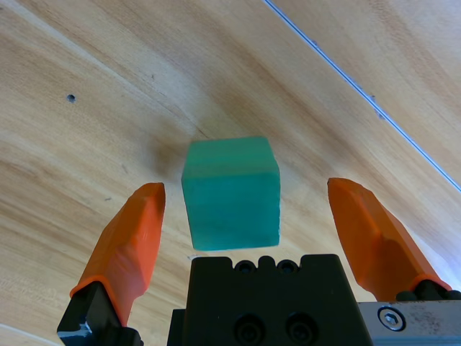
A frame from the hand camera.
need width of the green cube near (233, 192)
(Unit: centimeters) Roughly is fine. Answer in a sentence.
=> For the green cube near (233, 192), the width is 4 cm.
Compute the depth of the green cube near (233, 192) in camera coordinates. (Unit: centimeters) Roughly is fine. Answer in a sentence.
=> Looking through the camera, the green cube near (233, 192) is about 12 cm away.
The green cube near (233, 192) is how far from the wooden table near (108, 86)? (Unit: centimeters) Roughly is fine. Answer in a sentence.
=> Taking depth into account, the wooden table near (108, 86) and the green cube near (233, 192) are 8 cm apart.
